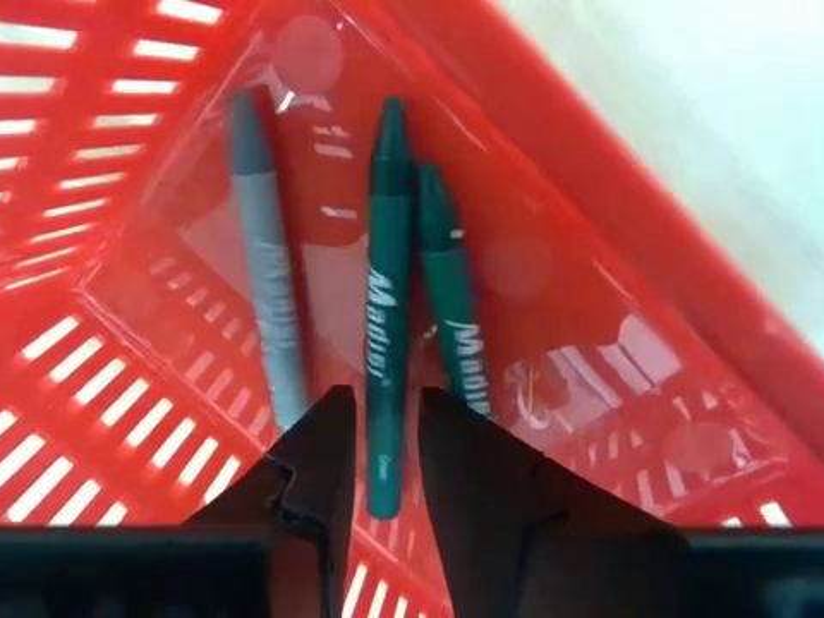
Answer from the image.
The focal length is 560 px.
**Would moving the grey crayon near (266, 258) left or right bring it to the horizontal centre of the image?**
Right.

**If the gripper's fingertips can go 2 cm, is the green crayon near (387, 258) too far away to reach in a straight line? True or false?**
True.

